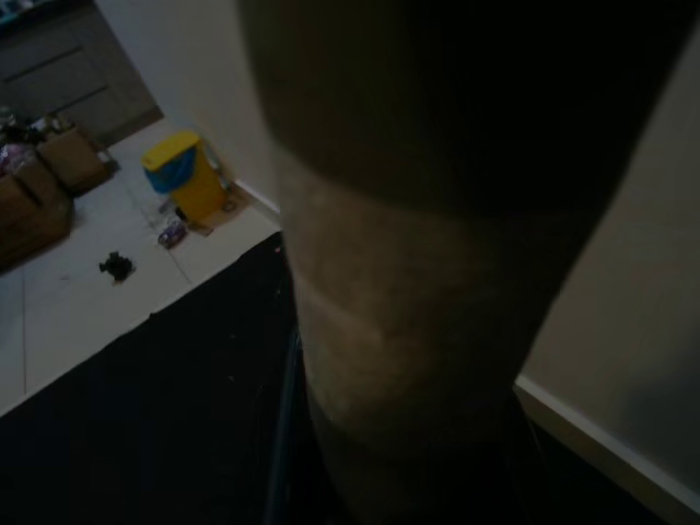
**i need the depth for pixel (401, 505)
Measure in centimetres.**
roughly 6.6cm

**whats closer to the camera pixel (298, 153) or pixel (518, 416)**
pixel (298, 153)

**Would you say pixel (368, 481) lies more than 16cm from where the camera is?**
nope

**Pixel (333, 424) is how far from the camera in centimetres?**
roughly 6.4cm

**Depth to pixel (354, 322), please. Measure in centimetres.**
roughly 5.2cm

